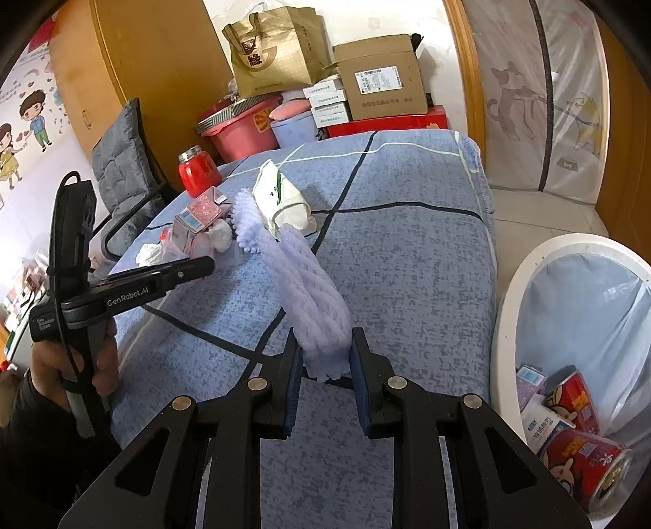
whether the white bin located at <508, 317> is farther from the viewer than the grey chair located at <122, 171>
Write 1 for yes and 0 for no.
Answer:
0
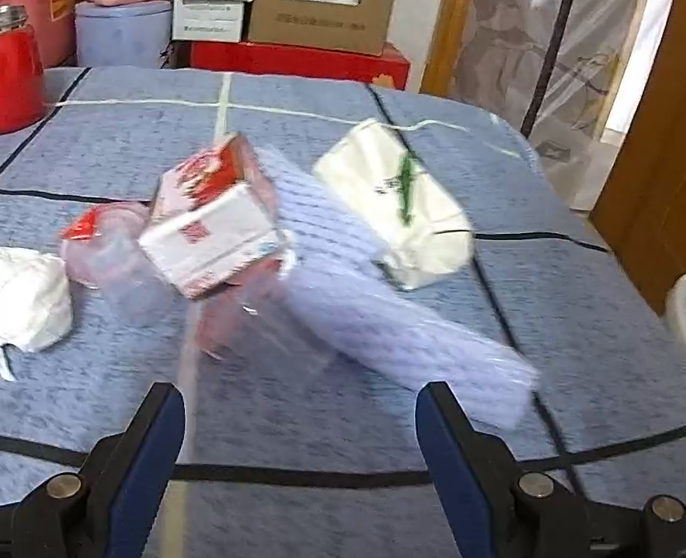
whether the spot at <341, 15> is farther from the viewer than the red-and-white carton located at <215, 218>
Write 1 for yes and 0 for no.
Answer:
1
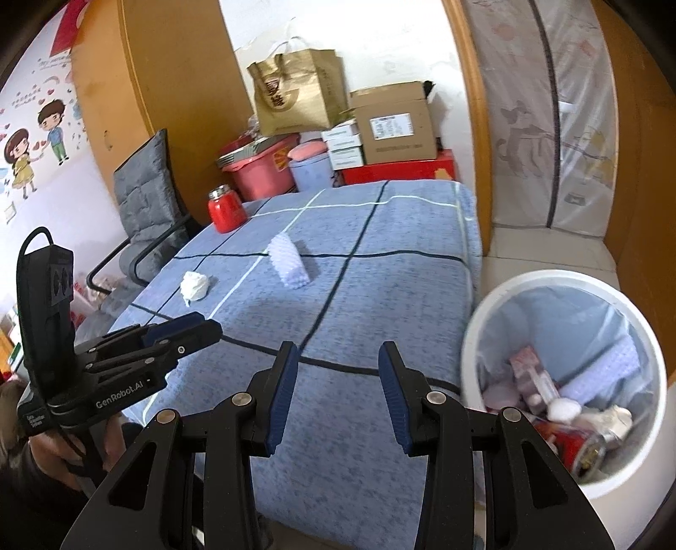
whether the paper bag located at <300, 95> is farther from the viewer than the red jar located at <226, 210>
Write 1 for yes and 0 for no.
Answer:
1
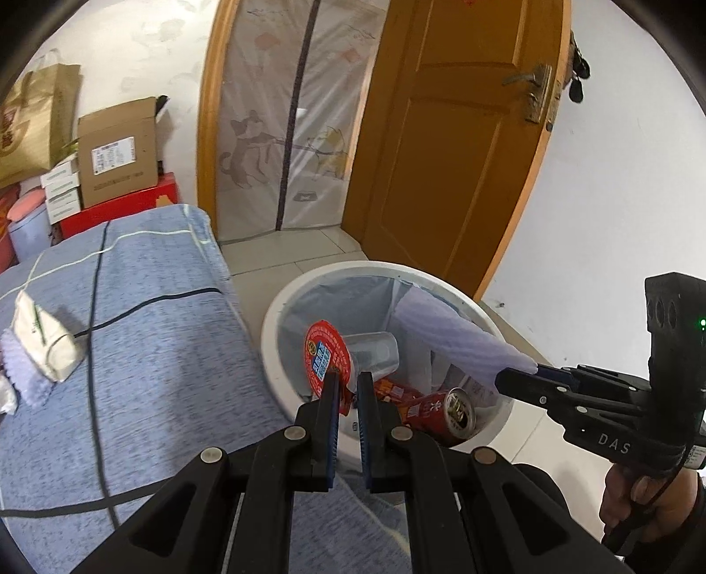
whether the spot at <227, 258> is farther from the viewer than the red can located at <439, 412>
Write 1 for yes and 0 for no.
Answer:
1
